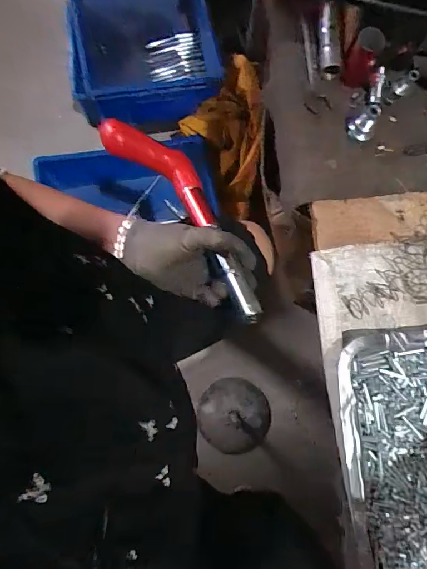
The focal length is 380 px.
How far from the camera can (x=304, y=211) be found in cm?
43.5

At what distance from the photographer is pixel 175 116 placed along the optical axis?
0.89 m

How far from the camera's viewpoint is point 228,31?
112.4cm

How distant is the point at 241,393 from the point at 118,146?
69.0cm

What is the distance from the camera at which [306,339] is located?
966mm

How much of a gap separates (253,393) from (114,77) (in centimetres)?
87.0

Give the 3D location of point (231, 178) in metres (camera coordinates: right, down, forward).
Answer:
(0.046, -0.258, 0.912)

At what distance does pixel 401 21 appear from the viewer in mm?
384

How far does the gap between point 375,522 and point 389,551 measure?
0.03m

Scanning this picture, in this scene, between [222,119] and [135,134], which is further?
[222,119]

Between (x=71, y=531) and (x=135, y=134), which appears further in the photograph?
(x=135, y=134)

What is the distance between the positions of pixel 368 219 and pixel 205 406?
2.185ft

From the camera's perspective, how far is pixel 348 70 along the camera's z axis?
0.44 meters

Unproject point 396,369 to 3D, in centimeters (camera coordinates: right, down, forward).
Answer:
(19.6, 9.0, 38.5)

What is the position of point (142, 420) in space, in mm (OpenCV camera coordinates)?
(-56, 110, 310)

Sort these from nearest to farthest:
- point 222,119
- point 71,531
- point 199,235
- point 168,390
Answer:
point 71,531 → point 168,390 → point 199,235 → point 222,119

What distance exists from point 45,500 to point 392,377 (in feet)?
1.07

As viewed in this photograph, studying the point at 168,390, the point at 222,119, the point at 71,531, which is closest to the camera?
the point at 71,531

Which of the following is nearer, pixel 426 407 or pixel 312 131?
pixel 426 407

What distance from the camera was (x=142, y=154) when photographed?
18.34 inches

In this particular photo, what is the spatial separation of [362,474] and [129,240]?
1.172ft

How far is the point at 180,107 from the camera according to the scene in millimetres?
871

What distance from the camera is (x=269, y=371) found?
971 millimetres
